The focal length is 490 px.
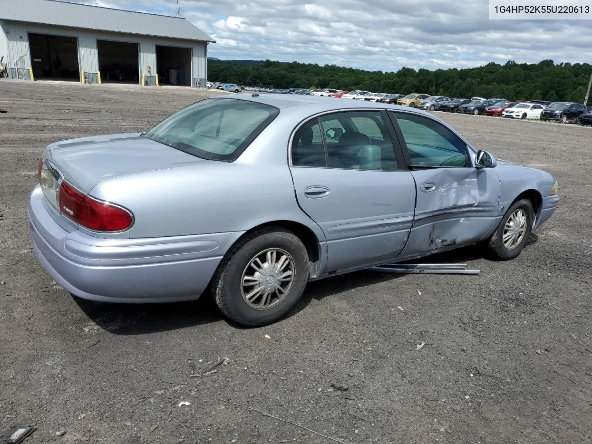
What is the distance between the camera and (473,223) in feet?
15.7

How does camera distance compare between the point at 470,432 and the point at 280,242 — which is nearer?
the point at 470,432

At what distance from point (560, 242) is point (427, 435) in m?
4.50

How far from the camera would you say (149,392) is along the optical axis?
2.78m

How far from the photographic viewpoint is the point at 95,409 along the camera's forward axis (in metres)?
2.62

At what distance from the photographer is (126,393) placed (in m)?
2.75

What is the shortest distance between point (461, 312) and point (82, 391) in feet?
9.42

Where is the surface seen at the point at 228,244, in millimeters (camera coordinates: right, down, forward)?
(-439, 144, 3212)

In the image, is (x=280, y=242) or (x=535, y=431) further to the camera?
(x=280, y=242)

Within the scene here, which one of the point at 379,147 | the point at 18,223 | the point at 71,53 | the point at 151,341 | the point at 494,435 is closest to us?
the point at 494,435

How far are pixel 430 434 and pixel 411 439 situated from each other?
0.12 metres

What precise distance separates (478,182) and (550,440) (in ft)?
8.58

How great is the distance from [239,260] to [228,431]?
1.11 m

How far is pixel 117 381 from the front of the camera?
286 cm

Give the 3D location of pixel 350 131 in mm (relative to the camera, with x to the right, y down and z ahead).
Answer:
(443, -734, 4006)

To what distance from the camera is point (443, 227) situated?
177 inches

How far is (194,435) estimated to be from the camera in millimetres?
2493

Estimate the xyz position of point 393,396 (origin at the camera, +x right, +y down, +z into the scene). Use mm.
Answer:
(580, 1032, 2921)

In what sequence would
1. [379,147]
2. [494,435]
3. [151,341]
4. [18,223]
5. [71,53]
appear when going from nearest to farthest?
1. [494,435]
2. [151,341]
3. [379,147]
4. [18,223]
5. [71,53]

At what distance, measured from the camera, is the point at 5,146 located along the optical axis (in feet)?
31.1

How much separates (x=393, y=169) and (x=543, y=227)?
3811 mm

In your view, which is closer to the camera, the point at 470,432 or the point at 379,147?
the point at 470,432

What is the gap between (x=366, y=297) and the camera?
4198mm
